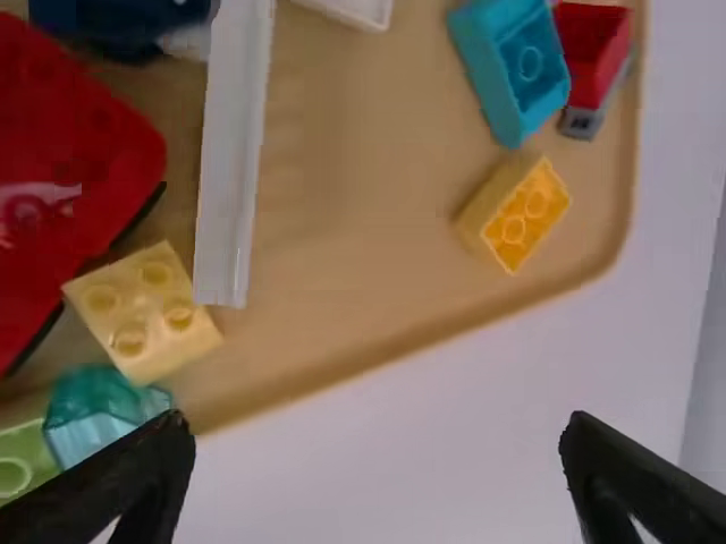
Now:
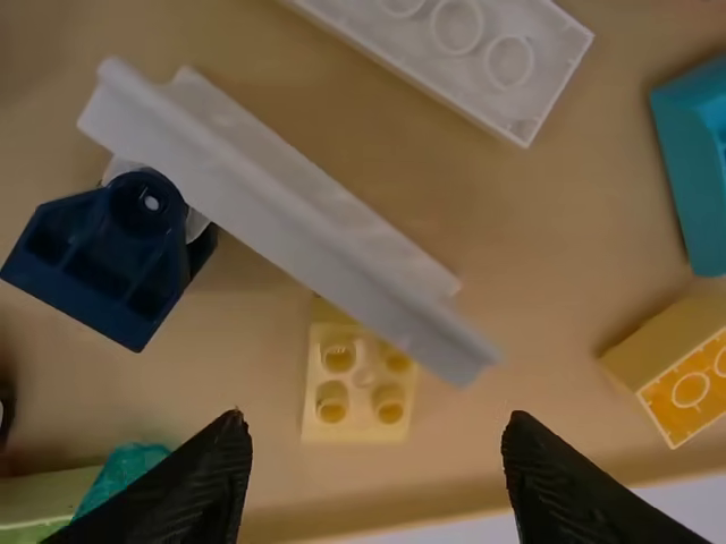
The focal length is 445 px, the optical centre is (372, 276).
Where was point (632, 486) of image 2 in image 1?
[495, 327]
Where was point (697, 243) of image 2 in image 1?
[498, 123]
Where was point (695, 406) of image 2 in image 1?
[520, 243]
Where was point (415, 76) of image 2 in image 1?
out of view
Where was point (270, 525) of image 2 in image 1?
[217, 418]
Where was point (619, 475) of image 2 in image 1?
[485, 319]
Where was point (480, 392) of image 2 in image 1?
[371, 264]
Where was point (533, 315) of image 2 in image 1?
[399, 194]
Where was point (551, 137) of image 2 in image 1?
[386, 50]
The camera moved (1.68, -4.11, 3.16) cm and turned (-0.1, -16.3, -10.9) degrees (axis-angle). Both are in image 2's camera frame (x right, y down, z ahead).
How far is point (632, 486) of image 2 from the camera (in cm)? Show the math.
In image 1: (495, 327)
Lens distortion: small
Without the rotation = (495, 327) rotated by (0.1, 16.3, 10.9) degrees = (632, 371)
Shift in y = 371 - 486 = -115 px
Pixels from centre = 371 - 276 = 95 px
Depth = (focal length * move down - pixels from centre * move ahead) / shift = (445 * (-4.11) - 95 * 3.16) / (-115) = (-1828.95 - 300.2) / (-115) = -2129.15 / (-115) = 18.5 cm
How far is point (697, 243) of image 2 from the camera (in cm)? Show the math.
In image 1: (498, 123)
Lens distortion: small
Without the rotation = (498, 123) rotated by (0.1, 16.3, 10.9) degrees = (684, 143)
Shift in y = 143 - 243 = -100 px
Pixels from centre = 143 - 276 = -133 px
Depth = (focal length * move down - pixels from centre * move ahead) / shift = (445 * (-4.11) - (-133) * 3.16) / (-100) = (-1828.95 - (-420.28)) / (-100) = -1408.67 / (-100) = 14.1 cm
